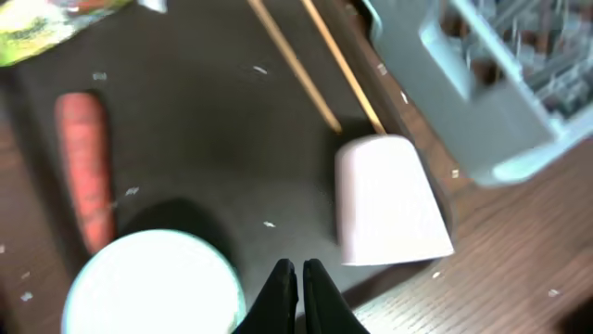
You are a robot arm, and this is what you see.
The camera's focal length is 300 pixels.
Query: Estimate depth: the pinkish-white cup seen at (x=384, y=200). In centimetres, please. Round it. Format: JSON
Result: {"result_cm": 22}
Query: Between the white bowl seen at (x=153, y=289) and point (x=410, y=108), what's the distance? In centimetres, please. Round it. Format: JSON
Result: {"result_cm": 26}
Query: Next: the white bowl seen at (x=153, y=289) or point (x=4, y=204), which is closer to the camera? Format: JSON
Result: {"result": "white bowl seen at (x=153, y=289)"}
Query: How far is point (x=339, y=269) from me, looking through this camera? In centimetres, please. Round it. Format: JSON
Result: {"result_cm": 25}
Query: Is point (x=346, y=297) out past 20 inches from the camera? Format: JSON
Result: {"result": false}
